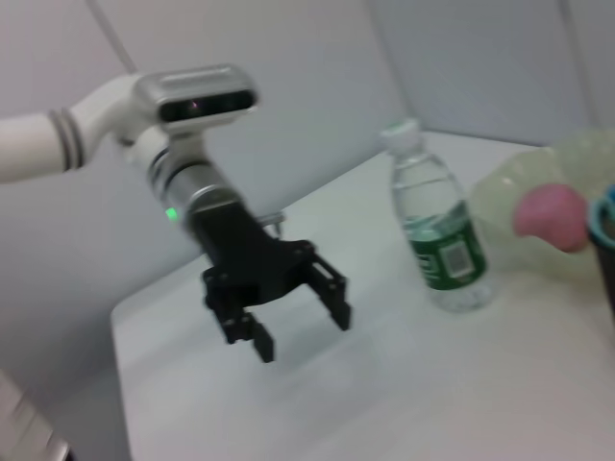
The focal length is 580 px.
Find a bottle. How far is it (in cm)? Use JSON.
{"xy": [437, 235], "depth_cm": 49.0}
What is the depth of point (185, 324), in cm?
73.3
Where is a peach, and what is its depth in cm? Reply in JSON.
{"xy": [553, 214], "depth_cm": 51.5}
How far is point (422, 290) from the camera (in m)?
0.583
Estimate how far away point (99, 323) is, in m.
0.913
